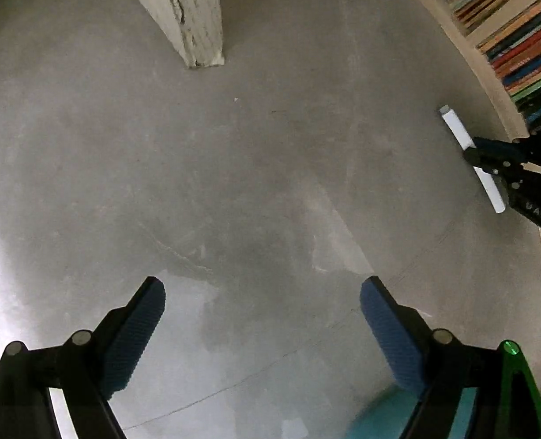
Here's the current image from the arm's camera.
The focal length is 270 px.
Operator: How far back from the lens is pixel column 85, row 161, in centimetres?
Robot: 15.4 cm.
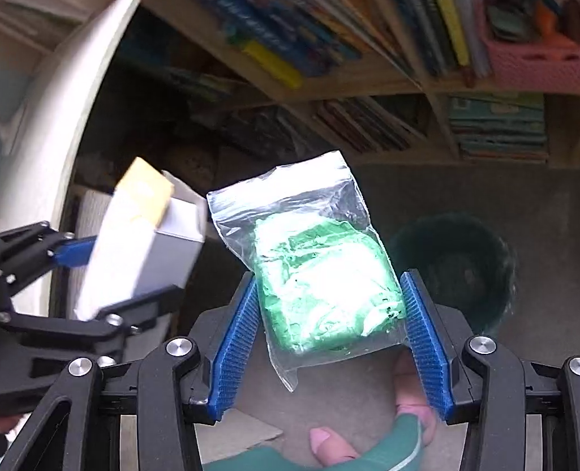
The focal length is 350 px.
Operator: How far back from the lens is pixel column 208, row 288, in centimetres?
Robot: 110.3 cm.
